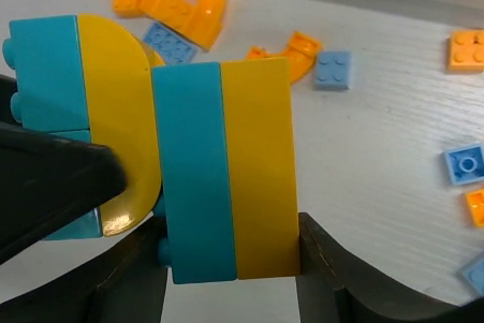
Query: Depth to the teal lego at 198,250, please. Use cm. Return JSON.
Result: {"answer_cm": 12.3}
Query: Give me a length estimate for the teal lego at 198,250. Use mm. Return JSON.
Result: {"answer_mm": 62}
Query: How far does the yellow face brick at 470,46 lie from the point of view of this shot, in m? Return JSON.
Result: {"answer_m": 0.185}
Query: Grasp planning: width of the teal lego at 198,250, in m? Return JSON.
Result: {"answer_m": 0.018}
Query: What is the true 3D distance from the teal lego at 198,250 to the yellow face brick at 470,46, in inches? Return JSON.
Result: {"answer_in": 5.9}
